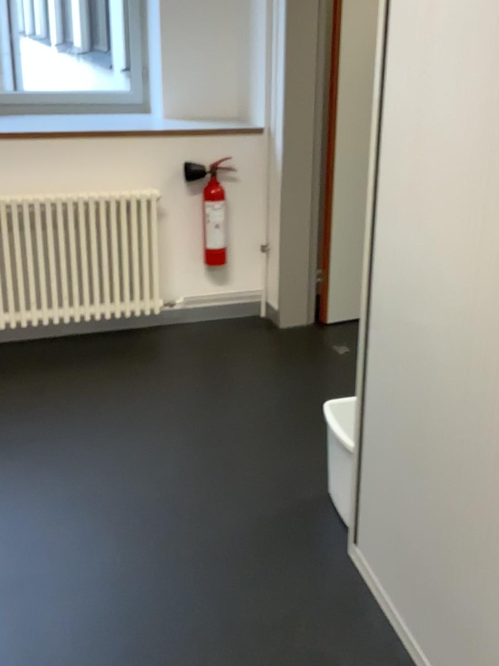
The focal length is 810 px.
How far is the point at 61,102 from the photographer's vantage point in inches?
166

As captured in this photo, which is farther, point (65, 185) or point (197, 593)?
point (65, 185)

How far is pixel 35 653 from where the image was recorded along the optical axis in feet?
6.59

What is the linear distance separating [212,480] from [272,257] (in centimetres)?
161

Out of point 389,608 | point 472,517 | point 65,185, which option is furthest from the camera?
point 65,185

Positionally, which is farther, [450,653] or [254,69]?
[254,69]

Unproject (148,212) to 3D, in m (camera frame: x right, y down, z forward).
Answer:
(-0.46, -0.55, 3.71)

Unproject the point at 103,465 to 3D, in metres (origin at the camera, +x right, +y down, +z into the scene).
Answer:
(-0.50, 0.45, 2.82)

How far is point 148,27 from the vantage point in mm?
4184

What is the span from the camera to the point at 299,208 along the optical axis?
388 cm

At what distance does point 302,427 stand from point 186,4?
2.31 metres

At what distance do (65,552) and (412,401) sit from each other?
1.14 m

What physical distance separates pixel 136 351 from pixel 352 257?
1.20m

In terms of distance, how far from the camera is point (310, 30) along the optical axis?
3.55m

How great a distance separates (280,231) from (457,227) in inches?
96.3

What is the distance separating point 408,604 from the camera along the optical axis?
6.45 ft

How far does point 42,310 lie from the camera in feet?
12.2

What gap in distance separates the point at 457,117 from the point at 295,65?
7.49 ft

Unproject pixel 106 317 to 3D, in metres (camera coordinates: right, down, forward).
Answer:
(-0.67, -0.07, 3.83)

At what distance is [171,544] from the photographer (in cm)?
241

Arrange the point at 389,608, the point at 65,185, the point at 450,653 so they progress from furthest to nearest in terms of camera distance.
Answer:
the point at 65,185
the point at 389,608
the point at 450,653

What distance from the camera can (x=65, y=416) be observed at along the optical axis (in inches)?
124
